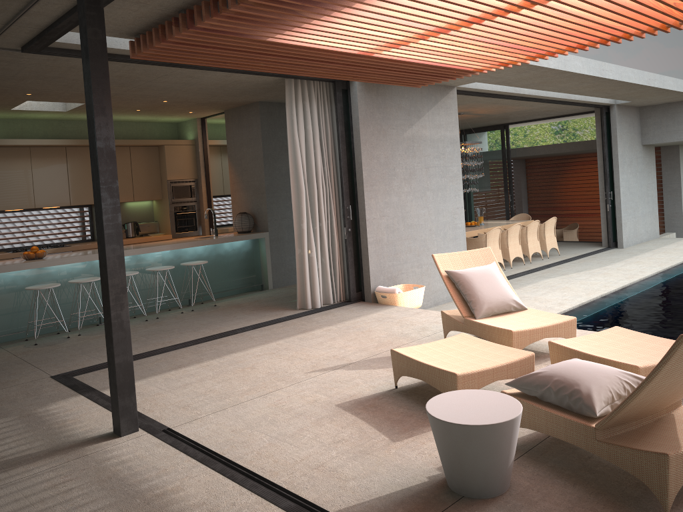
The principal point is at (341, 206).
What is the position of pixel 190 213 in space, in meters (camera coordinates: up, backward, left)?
(-0.13, -10.61, 2.72)

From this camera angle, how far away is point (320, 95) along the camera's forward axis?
7752 millimetres

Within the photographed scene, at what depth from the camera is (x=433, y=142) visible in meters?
8.71

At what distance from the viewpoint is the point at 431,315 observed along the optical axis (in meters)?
6.74

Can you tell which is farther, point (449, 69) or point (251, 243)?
point (251, 243)

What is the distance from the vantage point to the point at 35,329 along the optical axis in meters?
6.94

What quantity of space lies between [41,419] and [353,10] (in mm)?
3716

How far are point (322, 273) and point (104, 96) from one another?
441 centimetres

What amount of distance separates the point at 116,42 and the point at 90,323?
12.5 feet

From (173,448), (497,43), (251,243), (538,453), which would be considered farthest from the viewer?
(251,243)

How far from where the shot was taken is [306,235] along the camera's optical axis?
24.5 feet

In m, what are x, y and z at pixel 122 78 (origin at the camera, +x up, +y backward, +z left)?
(1.48, -6.79, 2.53)

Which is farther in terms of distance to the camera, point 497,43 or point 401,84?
point 401,84

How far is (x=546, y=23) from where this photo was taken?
5.08 meters

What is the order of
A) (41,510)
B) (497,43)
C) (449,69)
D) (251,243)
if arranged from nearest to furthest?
(41,510)
(497,43)
(449,69)
(251,243)

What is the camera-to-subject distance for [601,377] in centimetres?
312

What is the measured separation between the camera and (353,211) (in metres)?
7.84

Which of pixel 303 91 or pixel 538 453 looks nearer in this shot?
pixel 538 453

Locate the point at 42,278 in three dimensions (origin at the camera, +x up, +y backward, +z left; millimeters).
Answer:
(-870, -7141, 3624)

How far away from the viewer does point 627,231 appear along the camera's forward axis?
44.5 feet

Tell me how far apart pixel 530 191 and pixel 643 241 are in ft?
19.1

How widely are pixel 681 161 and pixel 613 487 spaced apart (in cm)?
1591

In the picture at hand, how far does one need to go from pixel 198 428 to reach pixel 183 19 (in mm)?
2941
